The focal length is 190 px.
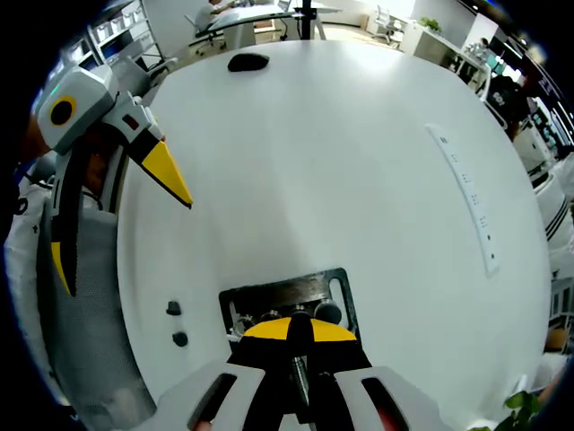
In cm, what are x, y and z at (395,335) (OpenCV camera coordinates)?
(11.7, 12.3, 17.7)

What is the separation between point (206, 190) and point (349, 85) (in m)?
0.328

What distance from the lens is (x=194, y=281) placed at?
0.631ft

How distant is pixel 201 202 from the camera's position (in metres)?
0.218

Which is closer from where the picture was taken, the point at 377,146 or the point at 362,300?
the point at 362,300

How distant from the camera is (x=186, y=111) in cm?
26.9

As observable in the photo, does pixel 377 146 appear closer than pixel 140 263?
No

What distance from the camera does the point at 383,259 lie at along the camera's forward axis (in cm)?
20.1

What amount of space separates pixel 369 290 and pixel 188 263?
21.0cm

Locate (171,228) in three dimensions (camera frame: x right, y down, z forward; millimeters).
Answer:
(-160, -2, 209)

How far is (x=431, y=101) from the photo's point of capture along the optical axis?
0.297 meters

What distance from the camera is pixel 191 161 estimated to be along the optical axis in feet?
0.771

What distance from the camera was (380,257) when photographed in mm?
202

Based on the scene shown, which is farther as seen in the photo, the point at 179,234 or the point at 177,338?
the point at 179,234

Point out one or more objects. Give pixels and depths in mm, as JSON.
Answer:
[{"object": "vise", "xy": [285, 293], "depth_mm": 149}]

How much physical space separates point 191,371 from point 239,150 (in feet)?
0.980

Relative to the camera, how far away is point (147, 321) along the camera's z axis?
0.175 meters

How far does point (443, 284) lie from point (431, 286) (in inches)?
0.92
